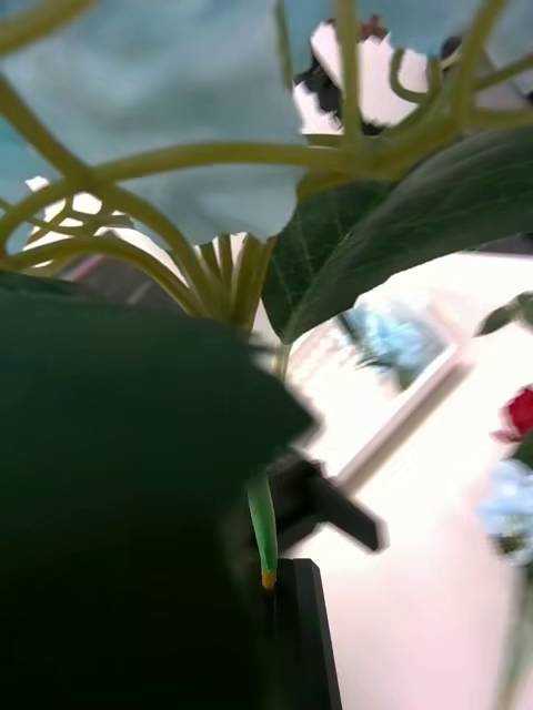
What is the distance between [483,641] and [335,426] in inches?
15.83

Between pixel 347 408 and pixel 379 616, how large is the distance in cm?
35.1

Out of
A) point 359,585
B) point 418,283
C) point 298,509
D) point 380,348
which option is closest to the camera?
point 298,509

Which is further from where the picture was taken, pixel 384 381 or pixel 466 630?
pixel 384 381

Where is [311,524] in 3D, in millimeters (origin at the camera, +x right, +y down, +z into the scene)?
(34, 113, 292)

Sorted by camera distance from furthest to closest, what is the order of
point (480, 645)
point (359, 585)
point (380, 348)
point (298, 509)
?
point (380, 348) → point (359, 585) → point (480, 645) → point (298, 509)

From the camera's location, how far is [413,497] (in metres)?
0.55

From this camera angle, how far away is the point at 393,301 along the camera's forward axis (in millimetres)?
674

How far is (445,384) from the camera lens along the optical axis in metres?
0.63

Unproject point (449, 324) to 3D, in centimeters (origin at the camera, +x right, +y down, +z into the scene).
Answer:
(26.8, -4.6, 61.9)

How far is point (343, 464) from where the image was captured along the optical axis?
2.066 feet

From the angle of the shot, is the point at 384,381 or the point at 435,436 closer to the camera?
the point at 435,436

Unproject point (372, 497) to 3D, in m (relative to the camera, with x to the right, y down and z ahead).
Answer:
(0.155, 0.196, 0.604)

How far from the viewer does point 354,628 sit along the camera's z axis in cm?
49.4

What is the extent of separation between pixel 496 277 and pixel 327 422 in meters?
0.37

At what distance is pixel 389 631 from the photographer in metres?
0.46

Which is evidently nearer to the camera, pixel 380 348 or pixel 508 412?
pixel 508 412

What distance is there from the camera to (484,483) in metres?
0.48

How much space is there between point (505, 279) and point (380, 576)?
480 mm

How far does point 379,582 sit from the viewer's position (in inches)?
19.99

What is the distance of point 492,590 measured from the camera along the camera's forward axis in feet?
1.34

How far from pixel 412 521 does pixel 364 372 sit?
0.33 meters

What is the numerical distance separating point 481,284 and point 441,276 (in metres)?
0.12
